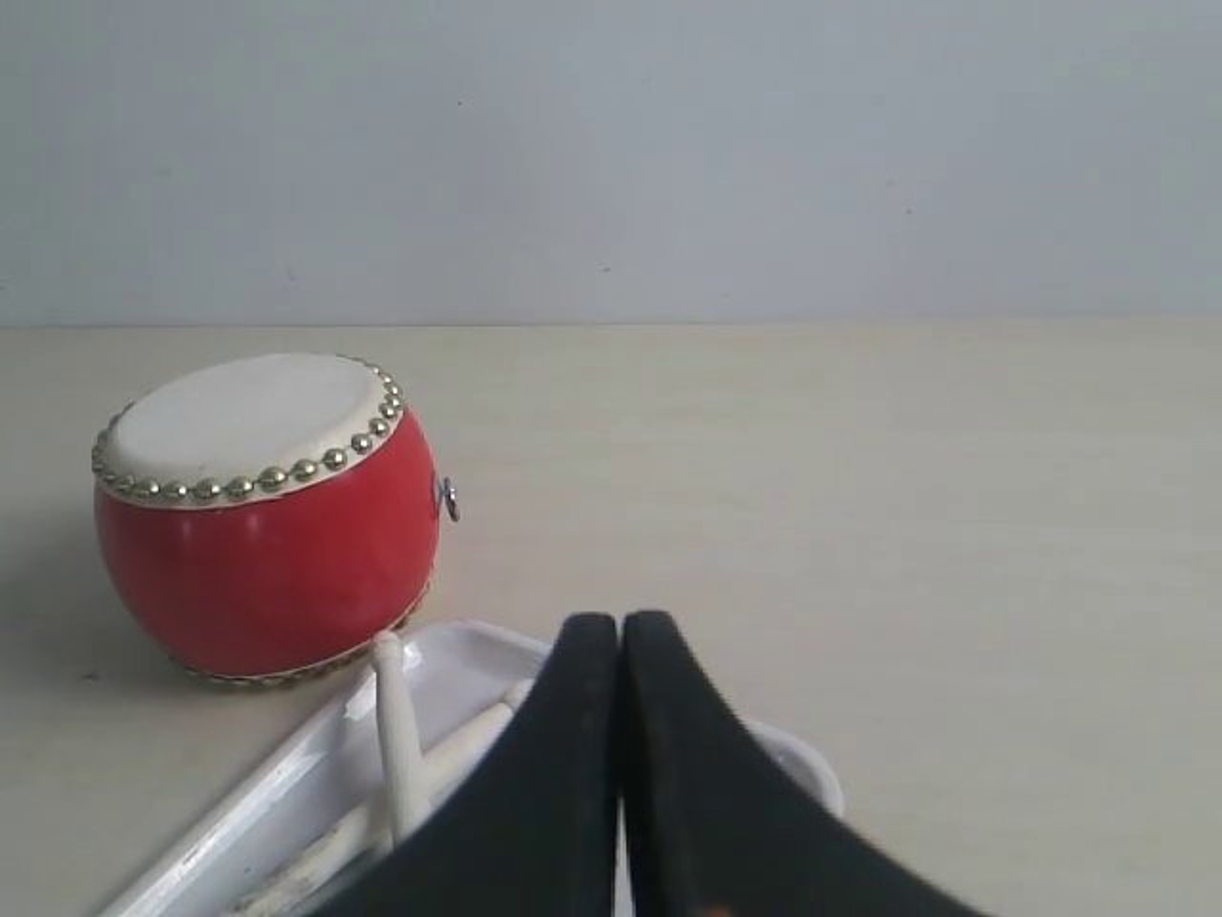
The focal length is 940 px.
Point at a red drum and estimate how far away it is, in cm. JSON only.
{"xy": [270, 518], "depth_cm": 35.5}
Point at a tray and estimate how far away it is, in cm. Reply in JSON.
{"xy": [289, 784], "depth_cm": 34.8}
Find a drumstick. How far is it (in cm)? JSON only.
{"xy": [398, 747], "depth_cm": 33.0}
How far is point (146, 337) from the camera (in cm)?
77.2
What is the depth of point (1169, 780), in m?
0.327
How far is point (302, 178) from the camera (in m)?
0.696
